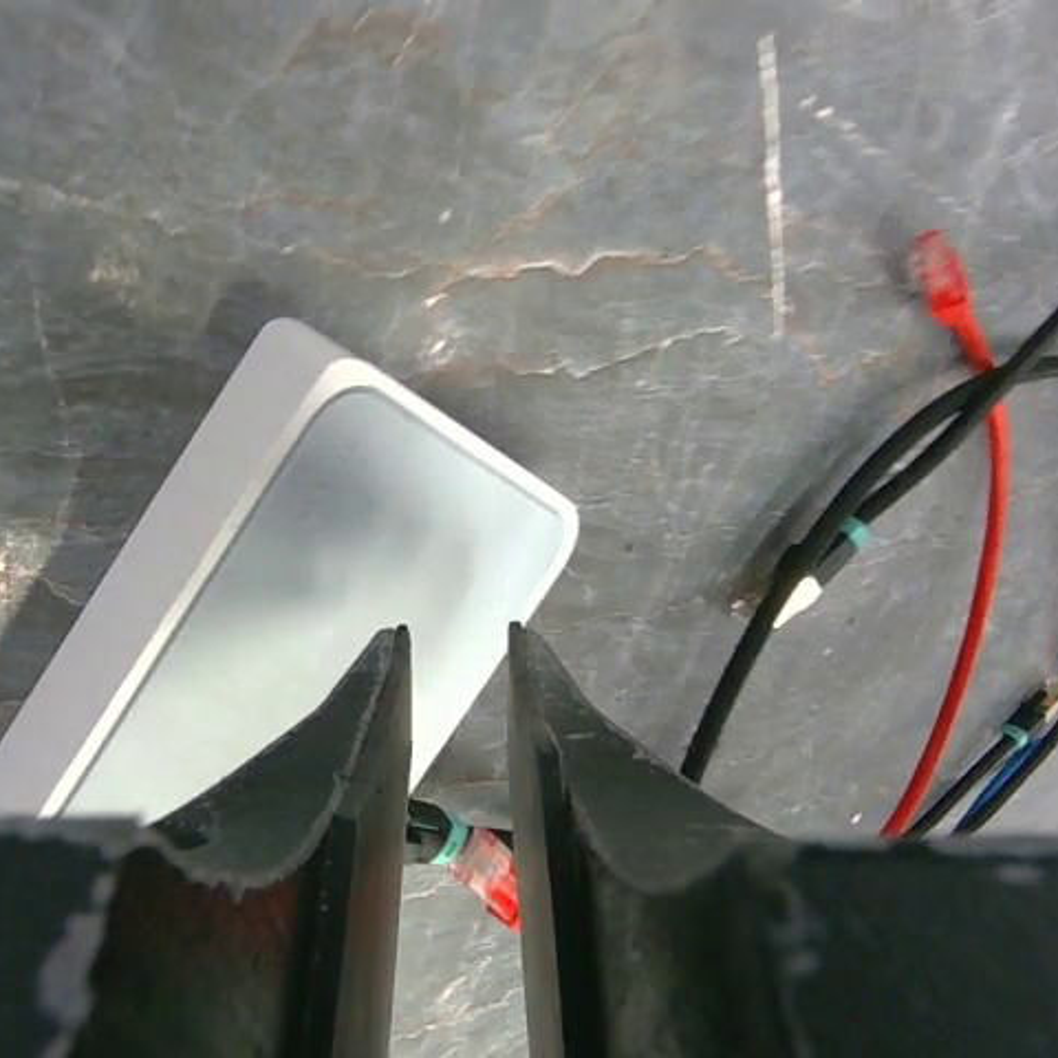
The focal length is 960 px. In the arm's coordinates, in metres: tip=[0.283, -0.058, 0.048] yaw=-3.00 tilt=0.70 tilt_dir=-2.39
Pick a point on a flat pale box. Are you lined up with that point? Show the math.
Flat pale box: at (338, 552)
Going straight down, the gripper lands at: (383, 585)
Error right in the picture ~ -0.008 m
Error up in the picture ~ 0.008 m
Picture right, in the arm's axes = (cos(yaw), sin(yaw)) = (cos(-3.00), sin(-3.00)) = (-0.990, -0.141)
Picture up, in the arm's axes = (-sin(yaw), cos(yaw)) = (0.141, -0.990)
Move = error right * picture right + error up * picture up = -0.008 * (-0.990, -0.141) + 0.008 * (0.141, -0.990) = (0.009, -0.007) m
Goal = tip + move = (0.283, -0.058) + (0.009, -0.007) = (0.292, -0.065) m
Distance to move = sqrt(0.009**2 + (-0.007)**2) = 0.011 m
Lined up (within 0.02 m)? 0.011 < 0.02, so yes
